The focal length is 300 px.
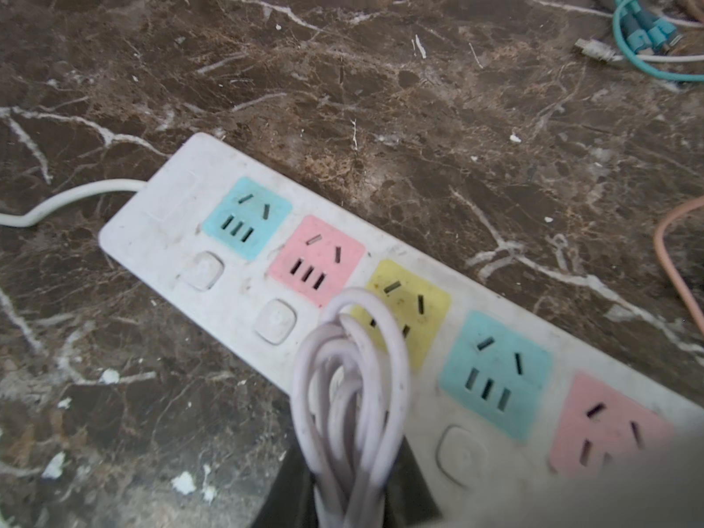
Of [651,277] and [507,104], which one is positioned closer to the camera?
[651,277]

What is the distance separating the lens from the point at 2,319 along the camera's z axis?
6.42 inches

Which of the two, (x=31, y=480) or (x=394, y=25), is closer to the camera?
(x=31, y=480)

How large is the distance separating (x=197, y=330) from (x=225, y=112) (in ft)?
0.482

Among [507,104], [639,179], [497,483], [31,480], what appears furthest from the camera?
[507,104]

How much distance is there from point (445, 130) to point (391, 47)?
8.7cm

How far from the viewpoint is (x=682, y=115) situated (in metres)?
0.192

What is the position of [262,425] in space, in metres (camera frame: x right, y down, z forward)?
(-0.042, 0.070, 0.138)

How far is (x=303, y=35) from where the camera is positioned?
239 millimetres

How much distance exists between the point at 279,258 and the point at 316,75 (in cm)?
15.7

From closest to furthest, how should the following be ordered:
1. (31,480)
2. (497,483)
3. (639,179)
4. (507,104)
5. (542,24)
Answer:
(497,483) < (31,480) < (639,179) < (507,104) < (542,24)

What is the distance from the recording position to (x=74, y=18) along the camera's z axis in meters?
0.265

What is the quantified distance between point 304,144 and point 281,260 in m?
0.098

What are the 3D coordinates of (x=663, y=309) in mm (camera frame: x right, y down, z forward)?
(155, 21, 148)

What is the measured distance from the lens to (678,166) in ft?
0.584

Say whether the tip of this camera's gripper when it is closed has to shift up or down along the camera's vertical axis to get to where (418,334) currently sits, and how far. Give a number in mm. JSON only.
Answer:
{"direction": "up", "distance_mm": 23}

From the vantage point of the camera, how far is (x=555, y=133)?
19.1cm

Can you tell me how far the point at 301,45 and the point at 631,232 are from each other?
0.838 ft

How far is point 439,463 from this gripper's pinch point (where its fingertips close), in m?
0.036

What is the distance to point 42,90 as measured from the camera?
23.1 centimetres

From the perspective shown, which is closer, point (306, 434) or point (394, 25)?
point (306, 434)

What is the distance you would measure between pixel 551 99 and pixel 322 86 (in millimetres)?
160

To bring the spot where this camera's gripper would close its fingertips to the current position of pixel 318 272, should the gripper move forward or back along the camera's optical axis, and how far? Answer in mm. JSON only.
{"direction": "forward", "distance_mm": 36}

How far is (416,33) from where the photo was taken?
23.4cm

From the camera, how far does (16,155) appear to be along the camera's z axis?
0.207 m

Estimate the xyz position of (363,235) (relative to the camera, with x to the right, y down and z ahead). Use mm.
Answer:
(5, -12, 137)

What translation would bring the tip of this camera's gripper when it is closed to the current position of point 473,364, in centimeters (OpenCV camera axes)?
(4.8, -1.3, 2.0)
